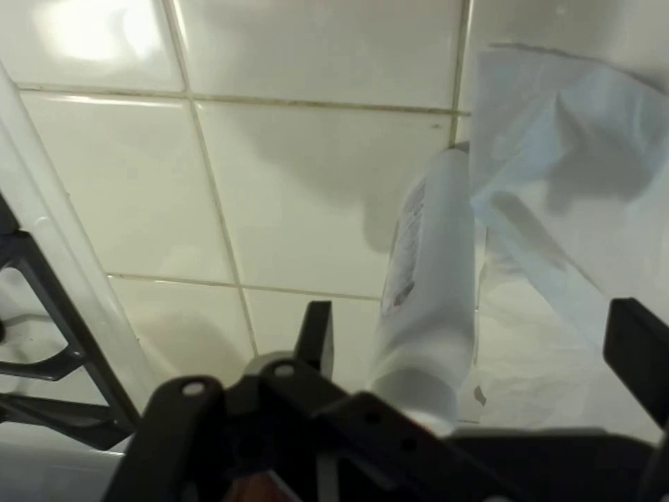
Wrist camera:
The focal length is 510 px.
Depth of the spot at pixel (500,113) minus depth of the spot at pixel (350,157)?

-42 mm

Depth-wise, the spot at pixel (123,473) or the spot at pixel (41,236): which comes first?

The spot at pixel (123,473)

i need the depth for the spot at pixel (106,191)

271 mm

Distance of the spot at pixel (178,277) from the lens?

305 mm

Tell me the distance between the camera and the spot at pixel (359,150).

221 mm

